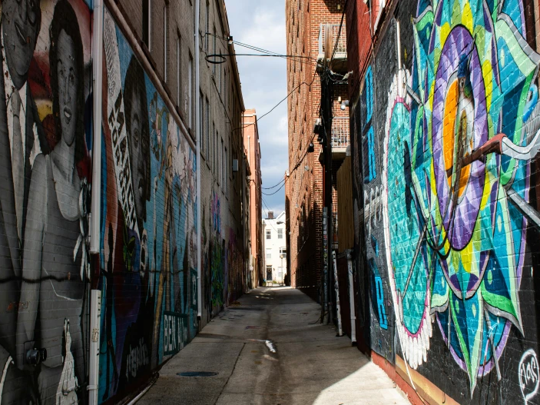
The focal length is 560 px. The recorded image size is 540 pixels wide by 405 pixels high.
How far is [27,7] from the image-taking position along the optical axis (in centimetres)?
454

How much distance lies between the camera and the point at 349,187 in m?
11.6

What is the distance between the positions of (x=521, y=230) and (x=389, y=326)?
15.2 feet

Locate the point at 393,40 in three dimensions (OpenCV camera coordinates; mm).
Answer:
(1621, -2124, 7316)

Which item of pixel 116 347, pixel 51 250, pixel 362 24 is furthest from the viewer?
pixel 362 24

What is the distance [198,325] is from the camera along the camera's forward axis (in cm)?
1351

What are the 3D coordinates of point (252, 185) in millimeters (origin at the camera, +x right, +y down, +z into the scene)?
(-1666, -1591, 52422)

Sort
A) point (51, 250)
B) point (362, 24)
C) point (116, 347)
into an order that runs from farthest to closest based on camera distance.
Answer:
1. point (362, 24)
2. point (116, 347)
3. point (51, 250)

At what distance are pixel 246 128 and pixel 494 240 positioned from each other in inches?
1812

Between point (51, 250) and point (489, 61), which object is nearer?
point (489, 61)

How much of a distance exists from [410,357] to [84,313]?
3.81 meters

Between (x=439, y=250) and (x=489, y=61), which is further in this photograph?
(x=439, y=250)

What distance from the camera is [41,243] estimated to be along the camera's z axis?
4673 mm

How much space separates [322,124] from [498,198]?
1291 cm

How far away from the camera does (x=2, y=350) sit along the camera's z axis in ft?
13.1

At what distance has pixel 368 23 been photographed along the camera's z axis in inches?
371

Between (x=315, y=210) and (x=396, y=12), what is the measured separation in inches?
644

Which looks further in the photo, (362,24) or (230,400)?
(362,24)

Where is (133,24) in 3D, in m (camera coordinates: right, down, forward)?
(-2.01, -2.61, 8.17)

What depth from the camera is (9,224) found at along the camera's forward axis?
4138 millimetres

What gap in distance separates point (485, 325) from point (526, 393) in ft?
2.36

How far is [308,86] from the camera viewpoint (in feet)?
77.7

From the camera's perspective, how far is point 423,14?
579cm
